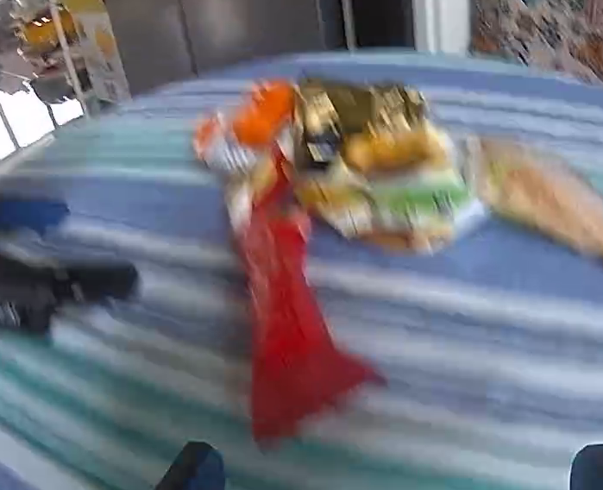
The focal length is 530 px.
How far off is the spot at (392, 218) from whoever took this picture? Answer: Approx. 22.4 cm
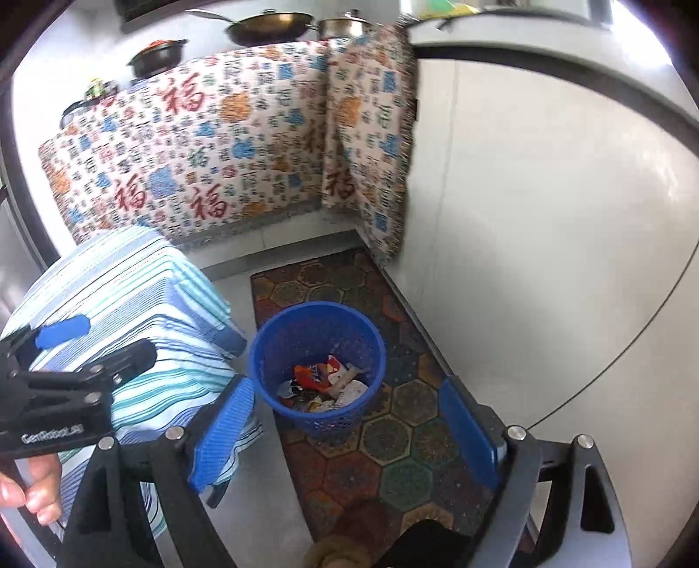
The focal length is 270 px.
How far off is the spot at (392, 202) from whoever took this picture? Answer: Approx. 61.4 cm
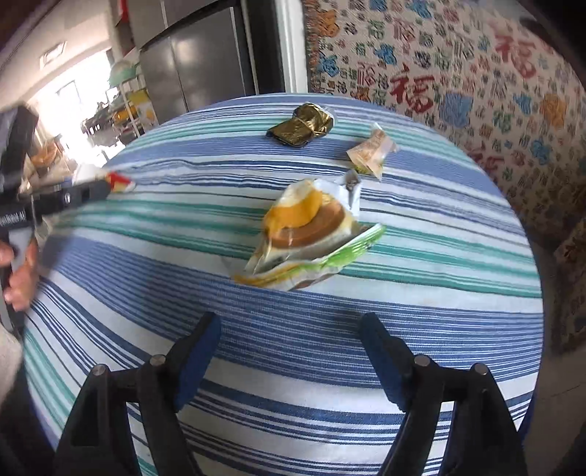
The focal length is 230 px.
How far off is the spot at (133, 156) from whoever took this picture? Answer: Approx. 28.5 cm
